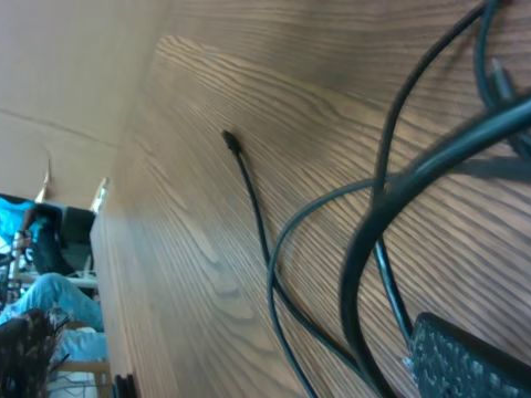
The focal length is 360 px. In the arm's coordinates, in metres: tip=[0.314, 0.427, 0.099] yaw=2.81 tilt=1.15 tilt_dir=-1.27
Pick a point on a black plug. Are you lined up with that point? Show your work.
Black plug: pixel (232, 142)
Going straight down, the gripper lands at: (439, 338)
Error right in the image: about -0.148 m
Error up in the image: about 0.169 m
Image right, in the arm's axes = (cos(yaw), sin(yaw)) = (cos(2.81), sin(2.81)) = (-0.946, 0.326)
Image up, in the arm's axes = (-sin(yaw), cos(yaw)) = (-0.326, -0.946)
Move = error right * image right + error up * image up = -0.148 * (-0.946, 0.326) + 0.169 * (-0.326, -0.946) = (0.085, -0.208) m
Goal = tip + move = (0.314, 0.427) + (0.085, -0.208) = (0.399, 0.219) m
Distance to move = sqrt(0.085^2 + (-0.208)^2) = 0.225 m
Lined up (within 0.02 m)? 0.225 >= 0.02, so no
